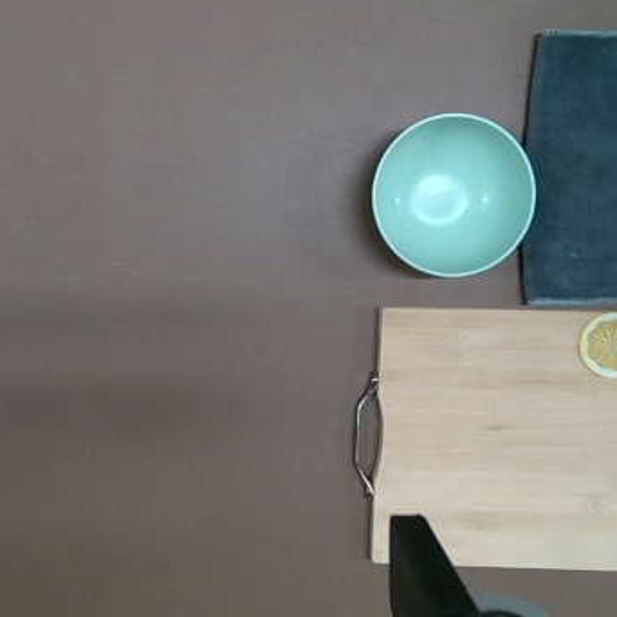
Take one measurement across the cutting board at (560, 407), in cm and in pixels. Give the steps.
True size: about 23.5 cm
Opposite edges: (555, 566), (564, 310)
Size in pixels = sqrt((564 - 555)^2 + (566 - 310)^2) = 256 px
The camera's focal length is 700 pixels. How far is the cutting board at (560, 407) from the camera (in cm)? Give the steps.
Depth = focal length * true size / size in pixels = 700 * 23.5 / 256 = 64.3 cm
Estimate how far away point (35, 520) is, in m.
0.653
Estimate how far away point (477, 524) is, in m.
0.631
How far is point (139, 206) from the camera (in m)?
0.629
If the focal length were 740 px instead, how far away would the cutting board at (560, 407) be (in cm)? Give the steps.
Depth = focal length * true size / size in pixels = 740 * 23.5 / 256 = 67.9 cm
